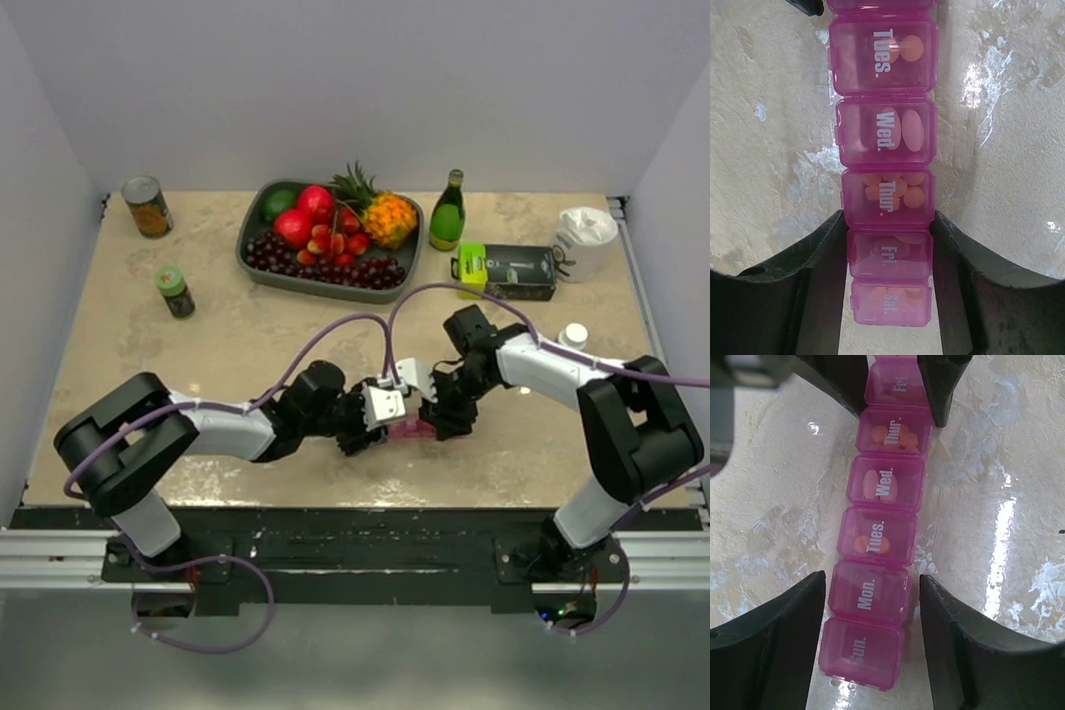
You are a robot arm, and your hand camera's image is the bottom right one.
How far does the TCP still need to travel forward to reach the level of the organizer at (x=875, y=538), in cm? About 1.3 cm
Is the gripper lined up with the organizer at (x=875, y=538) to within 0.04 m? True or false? True
